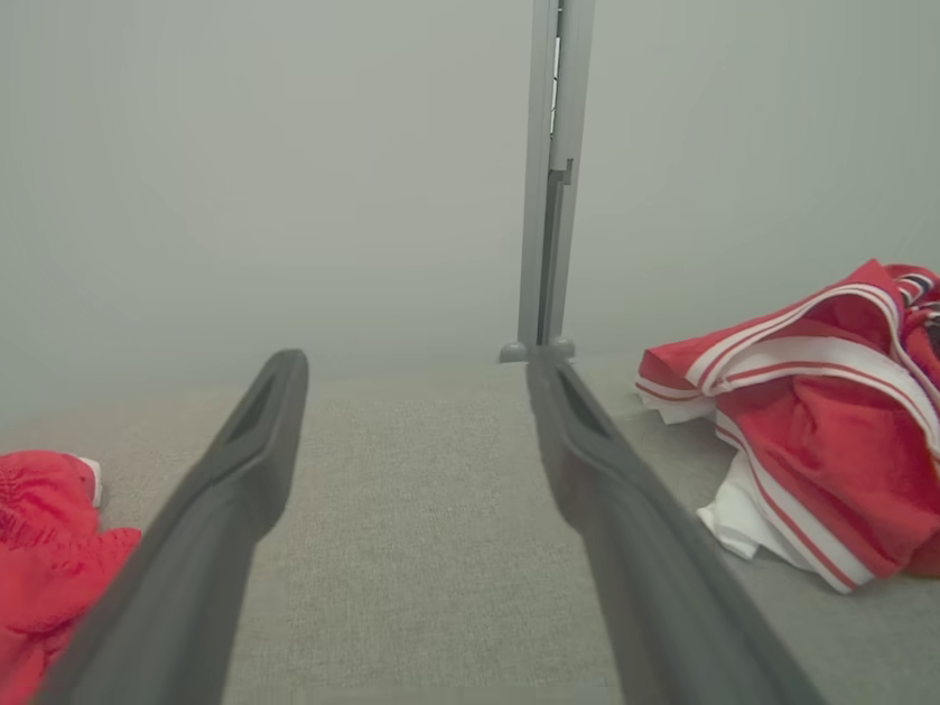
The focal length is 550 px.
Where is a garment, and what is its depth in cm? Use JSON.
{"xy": [858, 389], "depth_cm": 26.1}
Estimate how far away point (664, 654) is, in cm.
5.5
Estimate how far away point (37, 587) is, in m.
0.214
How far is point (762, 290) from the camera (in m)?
0.815
